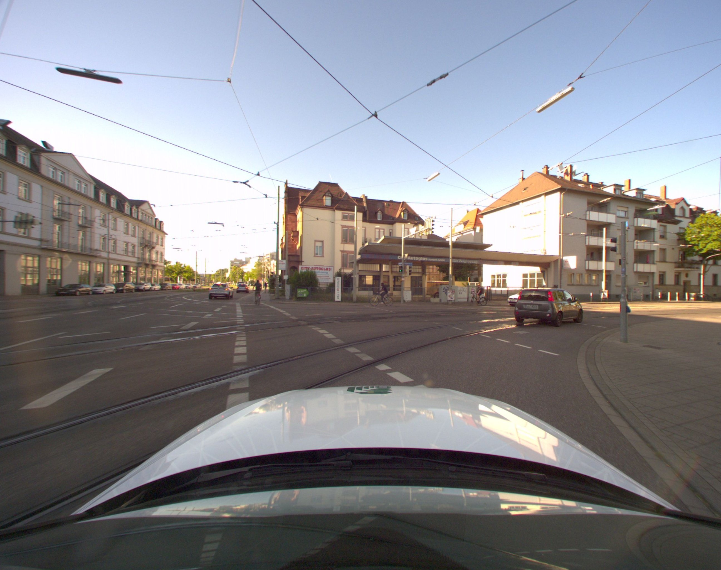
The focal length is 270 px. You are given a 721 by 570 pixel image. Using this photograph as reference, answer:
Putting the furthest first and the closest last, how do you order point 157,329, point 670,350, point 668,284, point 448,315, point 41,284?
point 668,284 > point 41,284 > point 448,315 > point 157,329 > point 670,350

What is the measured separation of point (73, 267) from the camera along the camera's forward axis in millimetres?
36550

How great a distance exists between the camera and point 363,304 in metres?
21.1

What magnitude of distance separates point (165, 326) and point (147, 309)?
789cm

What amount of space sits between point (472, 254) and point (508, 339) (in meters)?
20.6

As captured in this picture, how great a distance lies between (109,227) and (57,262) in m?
13.0

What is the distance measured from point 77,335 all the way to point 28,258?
3692 cm

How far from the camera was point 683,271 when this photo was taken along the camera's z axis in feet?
124

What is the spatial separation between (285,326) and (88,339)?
518 centimetres

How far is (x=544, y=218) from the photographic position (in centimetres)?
3168

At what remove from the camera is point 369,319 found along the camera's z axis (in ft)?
38.8

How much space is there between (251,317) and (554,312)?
1229 cm

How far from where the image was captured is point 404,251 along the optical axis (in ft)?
79.8

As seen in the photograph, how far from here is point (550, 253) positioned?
3116 centimetres

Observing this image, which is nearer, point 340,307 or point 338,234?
point 340,307

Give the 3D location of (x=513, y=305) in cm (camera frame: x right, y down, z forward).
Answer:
(612, 91, 1114)

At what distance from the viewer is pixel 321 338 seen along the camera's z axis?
742 cm

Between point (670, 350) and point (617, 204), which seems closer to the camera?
point (670, 350)

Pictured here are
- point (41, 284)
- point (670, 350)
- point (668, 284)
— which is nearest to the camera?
point (670, 350)

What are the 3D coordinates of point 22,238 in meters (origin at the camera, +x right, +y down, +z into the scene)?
(-36.92, -4.71, 29.07)

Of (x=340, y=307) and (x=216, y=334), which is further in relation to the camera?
(x=340, y=307)

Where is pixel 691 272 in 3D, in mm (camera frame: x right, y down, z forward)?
(46069, -1535, 38191)

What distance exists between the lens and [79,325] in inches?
355
